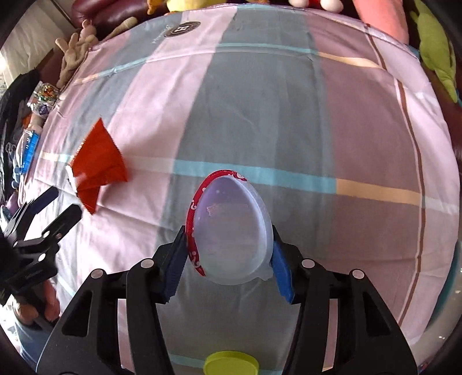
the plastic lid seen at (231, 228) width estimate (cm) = 5
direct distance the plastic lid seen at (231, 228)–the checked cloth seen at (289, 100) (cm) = 15
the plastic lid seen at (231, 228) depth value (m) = 0.10
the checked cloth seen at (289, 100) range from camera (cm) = 17
